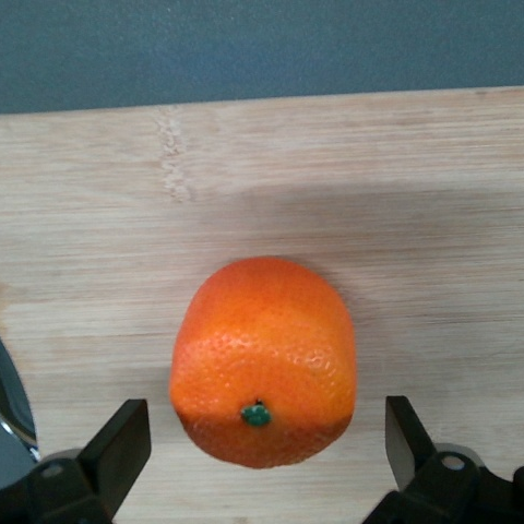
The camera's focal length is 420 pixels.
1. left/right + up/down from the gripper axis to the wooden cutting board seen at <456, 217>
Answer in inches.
right: 2.8in, up: 3.2in
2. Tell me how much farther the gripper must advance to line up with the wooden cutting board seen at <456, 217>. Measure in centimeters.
0.5cm
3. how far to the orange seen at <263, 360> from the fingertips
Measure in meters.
0.052m
